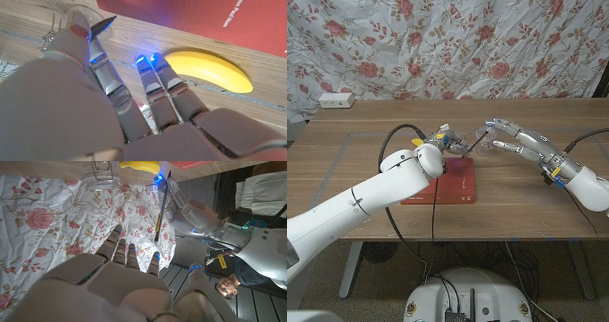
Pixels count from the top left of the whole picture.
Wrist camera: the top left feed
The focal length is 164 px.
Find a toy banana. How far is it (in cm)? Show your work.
Pixel: (209, 71)
Edge pixels: (167, 55), (252, 83)
Apparent size = √((252 − 167)² + (83 − 55)²) = 89 px
Physical size ≈ 14.1 cm
Distance from the camera = focal length × physical size / apparent size = 164 × 14.1 / 89 = 26.0 cm
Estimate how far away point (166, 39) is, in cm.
25.6
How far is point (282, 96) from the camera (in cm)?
29.3
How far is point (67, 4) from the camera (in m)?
0.253
